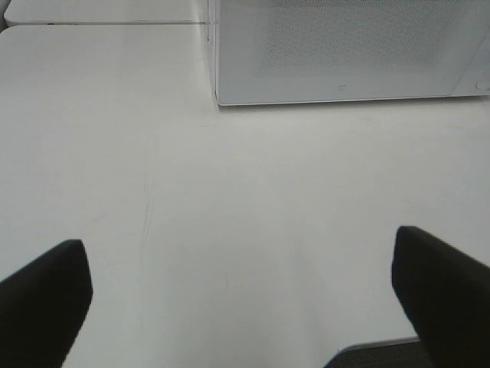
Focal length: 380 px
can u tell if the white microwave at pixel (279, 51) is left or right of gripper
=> right
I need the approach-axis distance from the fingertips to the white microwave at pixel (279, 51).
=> approximately 380 millimeters
